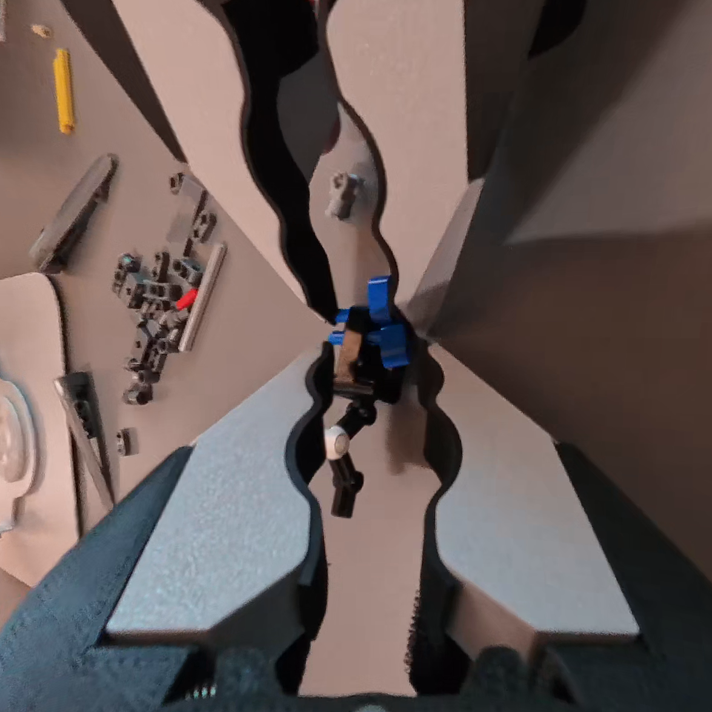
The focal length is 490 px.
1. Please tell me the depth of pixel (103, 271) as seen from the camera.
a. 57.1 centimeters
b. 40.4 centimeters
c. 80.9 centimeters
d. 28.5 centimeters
d
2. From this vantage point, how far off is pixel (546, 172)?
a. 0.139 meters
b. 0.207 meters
a
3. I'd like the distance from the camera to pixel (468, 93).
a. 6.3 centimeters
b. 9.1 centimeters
b
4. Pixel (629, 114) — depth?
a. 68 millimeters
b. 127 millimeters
b
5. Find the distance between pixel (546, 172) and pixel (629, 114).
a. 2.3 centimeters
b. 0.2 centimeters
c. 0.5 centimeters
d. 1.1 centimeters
a
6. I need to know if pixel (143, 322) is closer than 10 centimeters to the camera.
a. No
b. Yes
a
